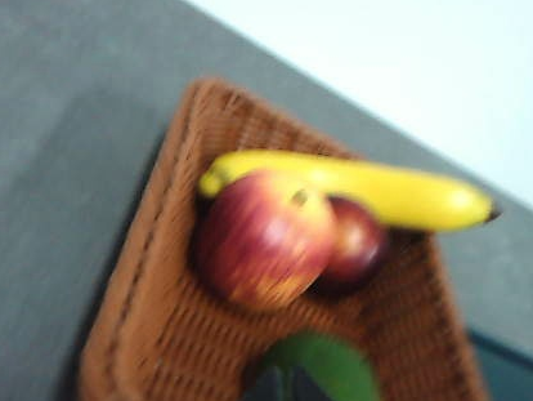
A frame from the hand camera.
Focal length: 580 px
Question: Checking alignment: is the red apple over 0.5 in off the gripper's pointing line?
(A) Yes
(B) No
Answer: A

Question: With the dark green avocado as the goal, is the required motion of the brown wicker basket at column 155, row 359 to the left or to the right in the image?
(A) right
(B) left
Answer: A

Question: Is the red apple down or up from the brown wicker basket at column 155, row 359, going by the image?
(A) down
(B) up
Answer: B

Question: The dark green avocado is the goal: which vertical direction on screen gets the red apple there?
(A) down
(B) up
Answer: A

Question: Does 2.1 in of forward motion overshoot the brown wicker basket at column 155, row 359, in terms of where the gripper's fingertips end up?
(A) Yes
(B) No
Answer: B

